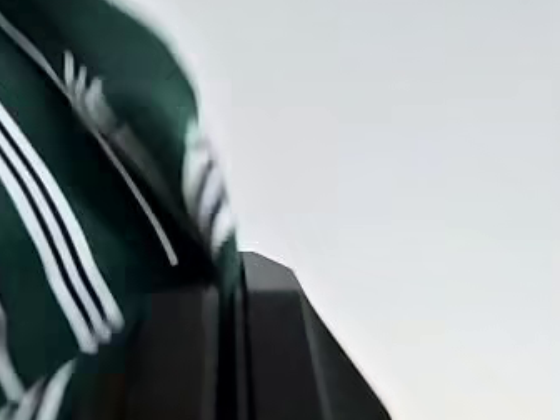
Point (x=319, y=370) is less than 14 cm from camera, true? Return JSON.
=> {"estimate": true}
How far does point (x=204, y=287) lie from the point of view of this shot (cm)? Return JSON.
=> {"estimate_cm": 7.5}
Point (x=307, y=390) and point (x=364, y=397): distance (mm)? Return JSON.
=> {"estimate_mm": 7}
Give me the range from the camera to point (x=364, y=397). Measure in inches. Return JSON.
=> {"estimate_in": 2.5}
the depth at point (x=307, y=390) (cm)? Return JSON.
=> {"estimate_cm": 6.3}
